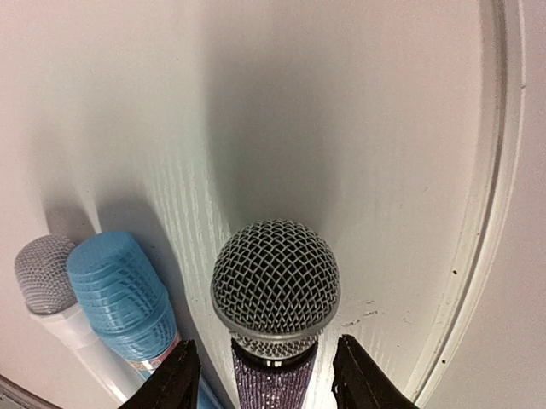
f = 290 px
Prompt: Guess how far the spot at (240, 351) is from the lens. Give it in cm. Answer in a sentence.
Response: The camera sees the spot at (240, 351) at a depth of 11.7 cm.

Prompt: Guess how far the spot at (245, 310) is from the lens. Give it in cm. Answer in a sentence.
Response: The camera sees the spot at (245, 310) at a depth of 9.4 cm.

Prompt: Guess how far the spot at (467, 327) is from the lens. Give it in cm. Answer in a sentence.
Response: The camera sees the spot at (467, 327) at a depth of 16.1 cm.

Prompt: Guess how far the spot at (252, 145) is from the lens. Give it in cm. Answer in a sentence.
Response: The camera sees the spot at (252, 145) at a depth of 12.0 cm.

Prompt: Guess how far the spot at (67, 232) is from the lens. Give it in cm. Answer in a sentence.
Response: The camera sees the spot at (67, 232) at a depth of 15.2 cm.

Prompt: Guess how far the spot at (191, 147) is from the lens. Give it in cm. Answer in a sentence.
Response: The camera sees the spot at (191, 147) at a depth of 12.3 cm.

